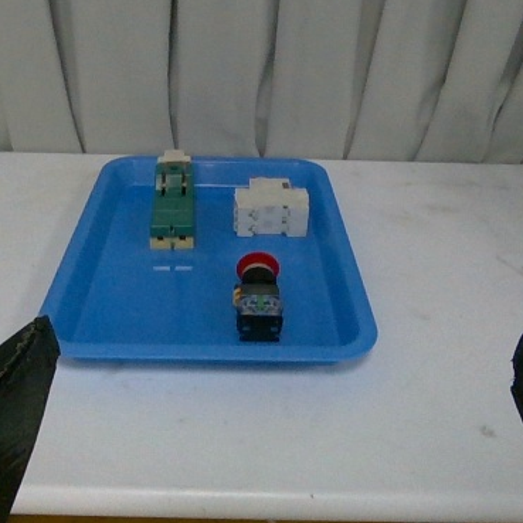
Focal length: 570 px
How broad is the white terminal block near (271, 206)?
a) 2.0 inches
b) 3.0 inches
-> b
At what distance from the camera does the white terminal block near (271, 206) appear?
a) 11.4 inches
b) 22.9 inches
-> b
